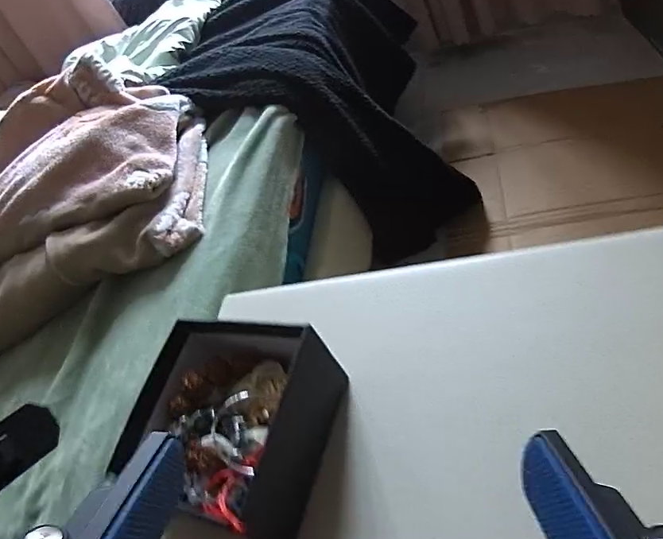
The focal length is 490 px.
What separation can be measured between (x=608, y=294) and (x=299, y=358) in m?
0.185

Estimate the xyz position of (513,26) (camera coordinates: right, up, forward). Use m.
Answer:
(0.576, 0.800, 1.376)

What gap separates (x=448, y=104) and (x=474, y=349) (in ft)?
3.812

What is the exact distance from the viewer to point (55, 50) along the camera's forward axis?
161.3 cm

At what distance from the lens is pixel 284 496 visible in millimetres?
233

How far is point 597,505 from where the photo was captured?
0.237ft

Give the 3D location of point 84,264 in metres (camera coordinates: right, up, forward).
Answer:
(-0.257, 0.009, 0.466)

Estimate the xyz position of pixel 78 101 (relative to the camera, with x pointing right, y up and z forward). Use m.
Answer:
(-0.378, 0.257, 0.635)

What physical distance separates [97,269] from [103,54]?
3.051 ft

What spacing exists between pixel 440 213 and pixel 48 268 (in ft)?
2.283

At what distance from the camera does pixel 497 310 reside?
28.7 centimetres

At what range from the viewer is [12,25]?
1505mm

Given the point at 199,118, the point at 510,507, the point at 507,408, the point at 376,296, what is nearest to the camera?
the point at 510,507

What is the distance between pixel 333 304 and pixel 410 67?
0.933 m

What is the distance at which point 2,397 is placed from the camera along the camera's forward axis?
0.456m

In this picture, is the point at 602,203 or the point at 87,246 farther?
the point at 602,203

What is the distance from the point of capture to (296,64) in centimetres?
68.8

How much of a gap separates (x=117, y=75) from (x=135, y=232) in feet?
0.985

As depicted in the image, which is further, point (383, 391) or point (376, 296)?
point (376, 296)

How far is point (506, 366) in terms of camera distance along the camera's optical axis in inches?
10.27

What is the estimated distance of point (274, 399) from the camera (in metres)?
0.273

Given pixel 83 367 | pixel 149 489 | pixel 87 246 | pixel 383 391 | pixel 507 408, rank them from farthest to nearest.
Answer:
pixel 87 246 → pixel 83 367 → pixel 383 391 → pixel 507 408 → pixel 149 489

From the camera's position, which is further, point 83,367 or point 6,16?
point 6,16
